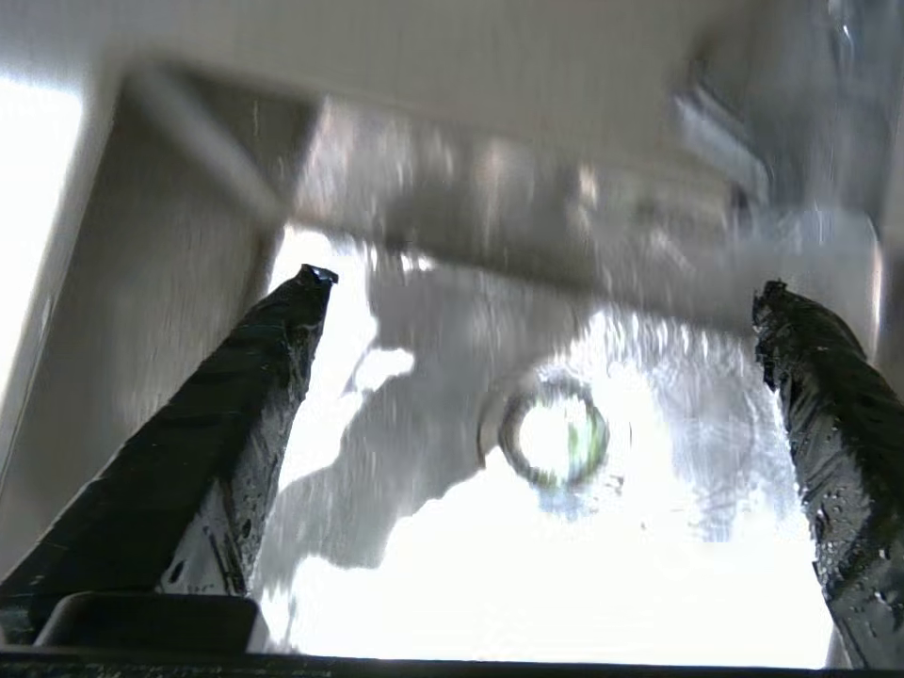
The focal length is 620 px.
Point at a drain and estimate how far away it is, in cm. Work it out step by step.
Pixel: (553, 432)
Opposite edges: (526, 385), (579, 485)
Apparent span = sqrt((579 - 526)^2 + (485 - 385)^2) = 113 px
Actual span: about 8.8 cm
Distance from the camera = focal length * actual span / apparent span = 620 * 8.8 / 113 = 48.3 cm
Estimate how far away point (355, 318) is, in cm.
47.7
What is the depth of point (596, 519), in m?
0.474
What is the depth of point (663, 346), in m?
0.483
